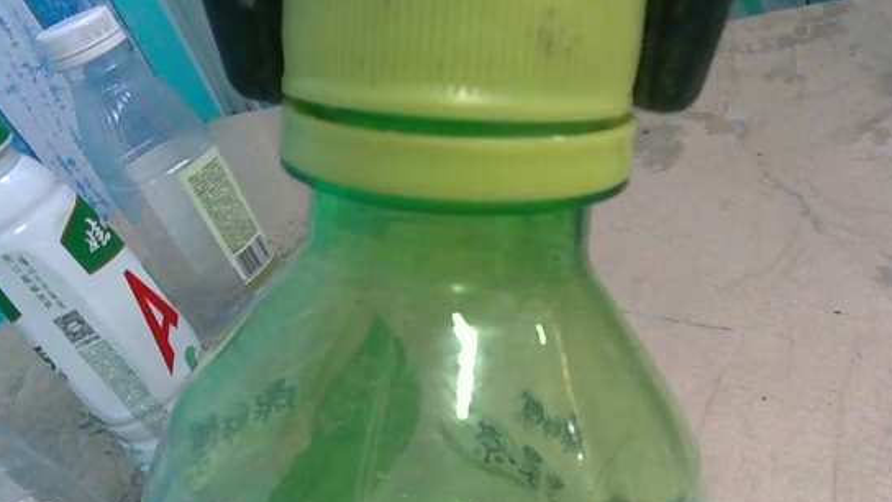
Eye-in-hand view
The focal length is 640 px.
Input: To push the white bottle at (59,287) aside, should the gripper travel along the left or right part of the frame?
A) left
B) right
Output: A
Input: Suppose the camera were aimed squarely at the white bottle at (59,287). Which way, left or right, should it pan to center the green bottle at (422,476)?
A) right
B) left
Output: A
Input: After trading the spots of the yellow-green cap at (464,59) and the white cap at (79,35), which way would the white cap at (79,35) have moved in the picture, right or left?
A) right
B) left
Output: A
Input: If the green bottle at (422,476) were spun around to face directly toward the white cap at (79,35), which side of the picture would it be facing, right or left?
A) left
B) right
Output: A
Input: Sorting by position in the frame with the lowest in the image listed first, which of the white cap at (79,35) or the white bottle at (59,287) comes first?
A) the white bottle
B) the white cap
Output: A
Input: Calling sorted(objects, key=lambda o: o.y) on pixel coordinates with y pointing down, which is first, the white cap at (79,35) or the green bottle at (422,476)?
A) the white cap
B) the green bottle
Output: A
